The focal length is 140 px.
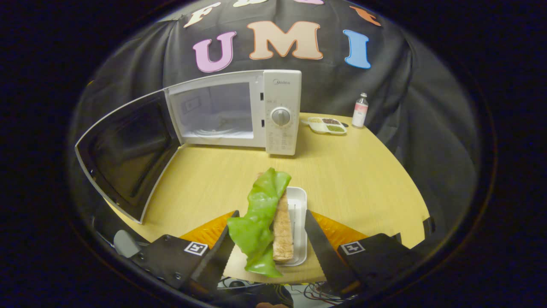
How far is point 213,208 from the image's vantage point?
254 mm

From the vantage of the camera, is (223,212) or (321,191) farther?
(321,191)

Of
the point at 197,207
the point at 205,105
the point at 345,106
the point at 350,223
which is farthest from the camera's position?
the point at 345,106

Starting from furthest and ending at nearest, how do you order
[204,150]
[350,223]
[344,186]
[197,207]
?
[204,150], [344,186], [197,207], [350,223]

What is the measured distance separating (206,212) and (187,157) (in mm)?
249

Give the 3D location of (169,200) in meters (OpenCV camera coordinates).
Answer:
(-0.263, 0.123, 0.254)

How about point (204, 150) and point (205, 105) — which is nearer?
point (205, 105)

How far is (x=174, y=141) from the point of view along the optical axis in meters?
0.379

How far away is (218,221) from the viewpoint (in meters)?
0.114

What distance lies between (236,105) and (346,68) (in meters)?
0.613

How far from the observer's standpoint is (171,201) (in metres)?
0.252

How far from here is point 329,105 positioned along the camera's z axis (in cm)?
66.7

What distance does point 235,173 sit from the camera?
13.65 inches

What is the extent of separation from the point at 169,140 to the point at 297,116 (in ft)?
1.345

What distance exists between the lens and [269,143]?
0.371 metres

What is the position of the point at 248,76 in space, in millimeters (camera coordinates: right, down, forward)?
(-63, -219, 270)

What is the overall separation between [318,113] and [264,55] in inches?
18.34

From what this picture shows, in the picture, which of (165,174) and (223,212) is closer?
(223,212)

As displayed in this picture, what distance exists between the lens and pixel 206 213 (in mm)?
242

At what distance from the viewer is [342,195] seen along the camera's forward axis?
0.282 meters

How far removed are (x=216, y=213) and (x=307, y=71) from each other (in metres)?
0.744

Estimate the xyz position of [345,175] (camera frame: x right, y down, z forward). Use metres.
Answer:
(0.195, 0.056, 0.336)

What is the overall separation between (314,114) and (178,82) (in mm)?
888
